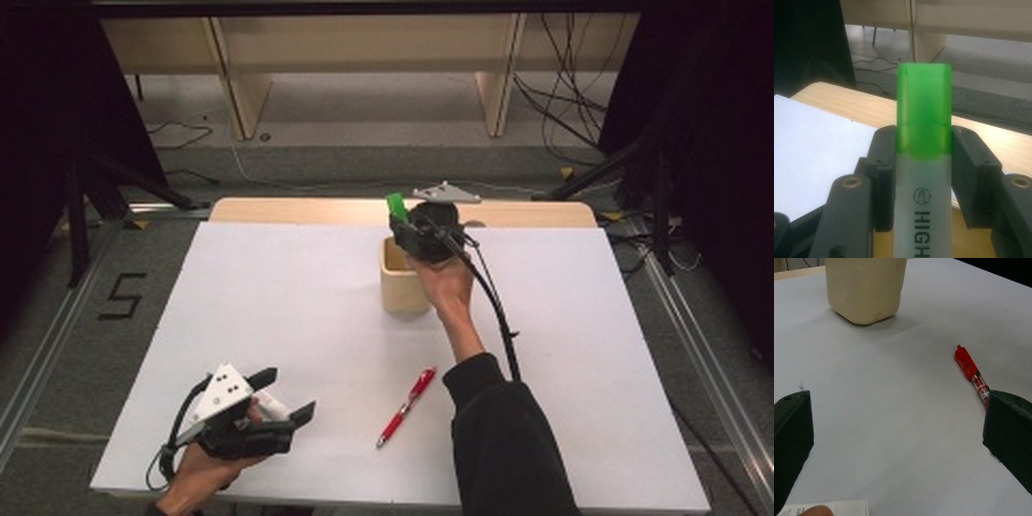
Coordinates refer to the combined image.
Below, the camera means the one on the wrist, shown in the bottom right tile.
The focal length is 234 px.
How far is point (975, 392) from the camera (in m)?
0.243
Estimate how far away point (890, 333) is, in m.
0.312
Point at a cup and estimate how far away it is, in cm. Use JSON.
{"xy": [865, 287], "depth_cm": 27.0}
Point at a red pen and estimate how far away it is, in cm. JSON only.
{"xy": [973, 374], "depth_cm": 25.2}
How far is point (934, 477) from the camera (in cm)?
17.1
